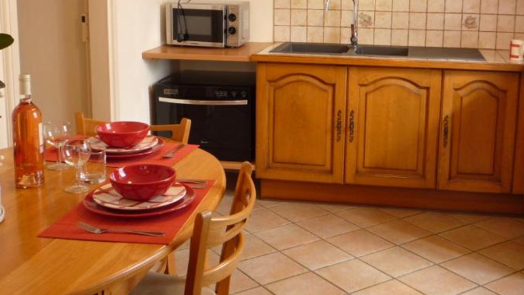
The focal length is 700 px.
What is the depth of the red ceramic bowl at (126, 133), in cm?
225.0
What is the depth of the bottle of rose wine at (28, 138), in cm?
191.4
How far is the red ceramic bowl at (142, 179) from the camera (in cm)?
187.0
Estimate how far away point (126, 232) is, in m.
1.63
